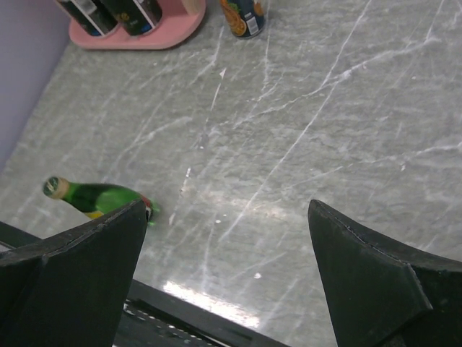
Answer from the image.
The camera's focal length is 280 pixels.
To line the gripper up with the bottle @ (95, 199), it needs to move 19.7 cm left.
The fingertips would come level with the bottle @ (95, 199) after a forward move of 14.5 cm.
